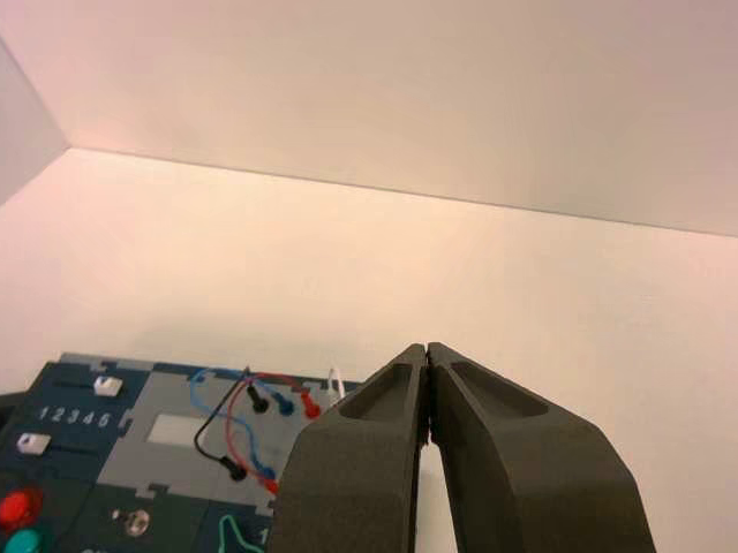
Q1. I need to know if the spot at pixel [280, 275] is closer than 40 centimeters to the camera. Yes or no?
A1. No

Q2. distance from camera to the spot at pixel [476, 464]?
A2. 8.6 centimeters

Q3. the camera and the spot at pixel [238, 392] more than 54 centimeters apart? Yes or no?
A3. No

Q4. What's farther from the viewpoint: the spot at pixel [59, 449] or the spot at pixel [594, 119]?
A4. The spot at pixel [594, 119]

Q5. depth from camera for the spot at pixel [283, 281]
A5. 61.6 centimeters

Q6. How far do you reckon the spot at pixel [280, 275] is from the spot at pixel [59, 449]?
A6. 29.1 centimeters

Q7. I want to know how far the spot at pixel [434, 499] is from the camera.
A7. 41.6 centimeters

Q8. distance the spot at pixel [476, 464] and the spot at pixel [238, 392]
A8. 37.2 centimeters

